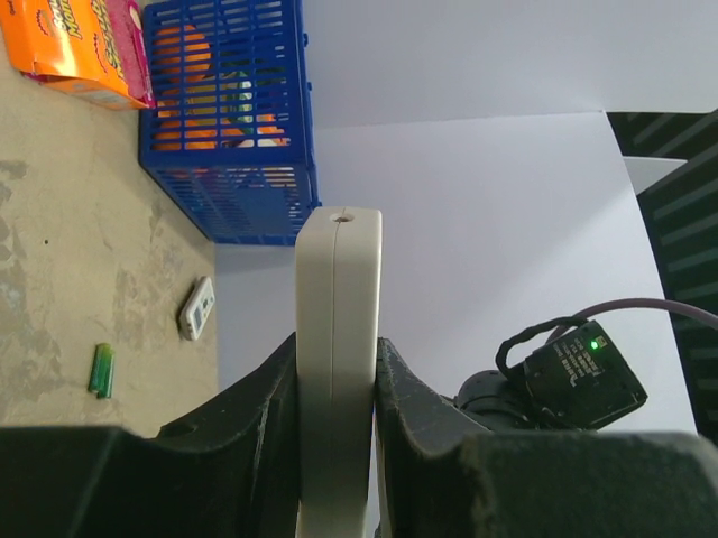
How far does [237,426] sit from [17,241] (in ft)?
1.048

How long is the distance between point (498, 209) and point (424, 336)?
0.322 metres

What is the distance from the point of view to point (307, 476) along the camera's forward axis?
0.118m

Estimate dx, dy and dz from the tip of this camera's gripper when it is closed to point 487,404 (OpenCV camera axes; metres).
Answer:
(0.083, 0.057, 0.122)

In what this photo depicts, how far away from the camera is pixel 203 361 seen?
2.343 ft

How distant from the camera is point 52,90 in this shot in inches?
13.88

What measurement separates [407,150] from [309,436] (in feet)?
3.010

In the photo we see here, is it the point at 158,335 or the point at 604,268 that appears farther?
the point at 604,268

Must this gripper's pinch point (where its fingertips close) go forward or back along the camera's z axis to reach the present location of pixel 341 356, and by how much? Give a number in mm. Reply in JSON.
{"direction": "back", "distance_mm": 41}

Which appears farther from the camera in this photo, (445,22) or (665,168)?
(665,168)

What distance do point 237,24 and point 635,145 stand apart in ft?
8.659

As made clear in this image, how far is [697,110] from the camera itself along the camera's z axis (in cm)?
103.7

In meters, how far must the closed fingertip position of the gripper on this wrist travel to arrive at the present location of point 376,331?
0.044

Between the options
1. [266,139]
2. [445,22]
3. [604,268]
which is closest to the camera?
[266,139]

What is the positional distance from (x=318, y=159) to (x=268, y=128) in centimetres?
43.5

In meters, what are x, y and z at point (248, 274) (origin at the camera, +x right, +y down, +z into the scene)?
(-0.236, 0.003, 0.878)

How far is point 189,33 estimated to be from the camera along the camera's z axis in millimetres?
551

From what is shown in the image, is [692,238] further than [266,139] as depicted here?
Yes

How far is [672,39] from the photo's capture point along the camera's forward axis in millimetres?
790

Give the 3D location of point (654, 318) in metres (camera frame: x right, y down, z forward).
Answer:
(0.592, 0.095, 0.888)

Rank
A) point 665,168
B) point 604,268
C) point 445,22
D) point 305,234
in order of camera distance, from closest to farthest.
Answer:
point 305,234 < point 445,22 < point 604,268 < point 665,168

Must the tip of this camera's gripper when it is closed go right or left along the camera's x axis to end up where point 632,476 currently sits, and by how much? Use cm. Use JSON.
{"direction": "right", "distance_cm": 2.7}

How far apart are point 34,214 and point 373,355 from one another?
330 mm

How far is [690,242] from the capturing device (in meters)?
2.541

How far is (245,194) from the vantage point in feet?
1.970

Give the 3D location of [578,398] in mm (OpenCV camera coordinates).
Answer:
(130, 77, 265)

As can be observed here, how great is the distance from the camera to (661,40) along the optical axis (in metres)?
0.791
